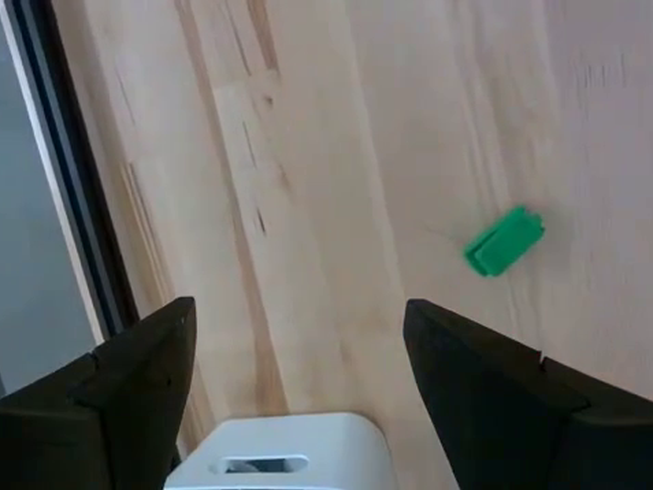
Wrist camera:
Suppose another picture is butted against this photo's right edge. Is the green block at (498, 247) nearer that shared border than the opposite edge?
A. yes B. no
A.
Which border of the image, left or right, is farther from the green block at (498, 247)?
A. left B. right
A.
